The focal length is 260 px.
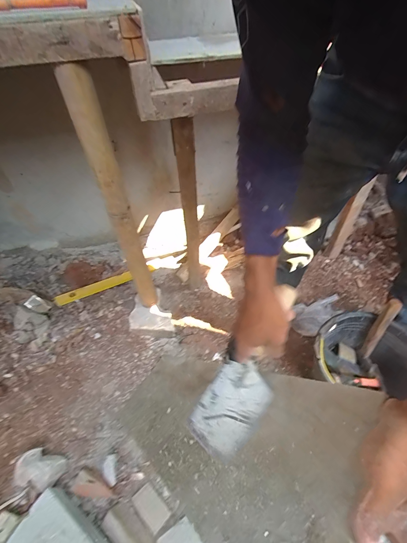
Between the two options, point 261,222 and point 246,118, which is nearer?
point 246,118

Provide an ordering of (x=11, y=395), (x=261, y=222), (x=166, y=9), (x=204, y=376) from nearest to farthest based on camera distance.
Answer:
(x=261, y=222) → (x=204, y=376) → (x=166, y=9) → (x=11, y=395)

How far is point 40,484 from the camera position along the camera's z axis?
2.279 ft

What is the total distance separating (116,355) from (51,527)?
1.540 feet

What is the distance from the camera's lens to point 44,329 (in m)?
1.053

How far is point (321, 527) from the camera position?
0.836ft

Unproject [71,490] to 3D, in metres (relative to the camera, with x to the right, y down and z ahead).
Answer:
(-0.358, 0.594, 0.705)

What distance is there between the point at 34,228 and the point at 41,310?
440 mm

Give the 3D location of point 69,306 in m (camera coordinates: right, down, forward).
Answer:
(-0.584, 0.153, 1.136)

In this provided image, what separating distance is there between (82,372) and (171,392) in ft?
1.395

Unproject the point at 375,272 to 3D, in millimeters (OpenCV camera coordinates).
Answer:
(754, 5, 1136)

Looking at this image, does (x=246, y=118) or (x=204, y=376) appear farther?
(x=204, y=376)

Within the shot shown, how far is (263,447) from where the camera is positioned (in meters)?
0.363

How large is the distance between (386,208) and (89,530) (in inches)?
66.75

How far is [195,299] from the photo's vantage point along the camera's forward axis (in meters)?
1.129

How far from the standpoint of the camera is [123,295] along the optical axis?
1.179 m

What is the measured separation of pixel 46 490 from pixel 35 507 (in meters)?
0.035

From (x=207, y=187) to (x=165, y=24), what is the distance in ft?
2.045

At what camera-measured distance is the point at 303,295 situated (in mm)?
1118

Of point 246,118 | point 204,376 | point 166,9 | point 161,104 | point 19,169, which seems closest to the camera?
point 246,118

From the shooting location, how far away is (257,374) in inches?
17.26

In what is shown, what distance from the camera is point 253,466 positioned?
0.353 m

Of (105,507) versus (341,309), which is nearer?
(105,507)
